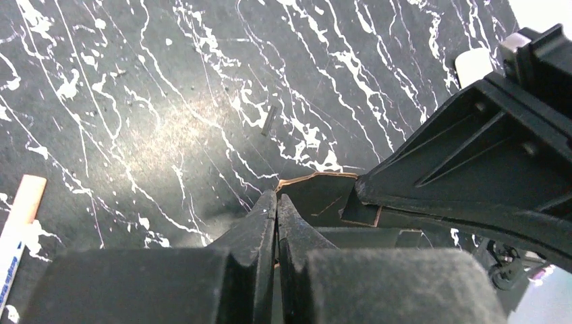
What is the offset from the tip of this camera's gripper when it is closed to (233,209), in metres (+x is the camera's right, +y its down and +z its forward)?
(-0.039, 0.021, 0.103)

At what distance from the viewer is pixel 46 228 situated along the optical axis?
19.3 centimetres

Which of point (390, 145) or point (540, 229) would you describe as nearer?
point (540, 229)

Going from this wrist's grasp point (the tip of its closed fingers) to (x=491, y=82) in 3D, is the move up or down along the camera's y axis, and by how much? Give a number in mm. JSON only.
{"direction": "up", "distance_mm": 54}

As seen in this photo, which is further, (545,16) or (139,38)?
(545,16)

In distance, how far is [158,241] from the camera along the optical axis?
0.223m

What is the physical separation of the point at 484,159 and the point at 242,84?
200mm

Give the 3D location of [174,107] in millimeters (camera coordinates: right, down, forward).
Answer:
(-87, -46, 237)

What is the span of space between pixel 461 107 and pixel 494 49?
0.453m

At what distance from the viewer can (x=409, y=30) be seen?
378 millimetres

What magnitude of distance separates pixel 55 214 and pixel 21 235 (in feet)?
0.068

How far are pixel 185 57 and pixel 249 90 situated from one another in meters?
0.061

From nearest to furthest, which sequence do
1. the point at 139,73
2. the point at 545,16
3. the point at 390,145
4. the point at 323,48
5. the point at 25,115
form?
the point at 25,115 < the point at 139,73 < the point at 323,48 < the point at 390,145 < the point at 545,16

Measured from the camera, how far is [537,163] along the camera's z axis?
0.364ft

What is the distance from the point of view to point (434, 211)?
0.133 m

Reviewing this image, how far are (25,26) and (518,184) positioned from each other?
0.976ft

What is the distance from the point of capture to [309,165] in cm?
29.1

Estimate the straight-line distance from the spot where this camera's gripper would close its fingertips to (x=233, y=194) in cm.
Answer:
11.1

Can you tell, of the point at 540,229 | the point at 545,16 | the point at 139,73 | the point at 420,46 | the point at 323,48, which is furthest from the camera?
the point at 545,16

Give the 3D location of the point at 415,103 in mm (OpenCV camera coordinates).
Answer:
(172, -78, 372)

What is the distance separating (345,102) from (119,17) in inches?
8.76

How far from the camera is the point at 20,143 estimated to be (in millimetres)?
190

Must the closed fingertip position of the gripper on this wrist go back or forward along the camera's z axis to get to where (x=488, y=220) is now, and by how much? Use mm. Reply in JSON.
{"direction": "back", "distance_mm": 32}

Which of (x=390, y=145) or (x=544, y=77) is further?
(x=390, y=145)

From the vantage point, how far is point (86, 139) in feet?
0.680

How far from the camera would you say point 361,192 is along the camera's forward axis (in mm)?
163

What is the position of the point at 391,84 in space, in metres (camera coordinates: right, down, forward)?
(0.135, -0.098, 0.354)
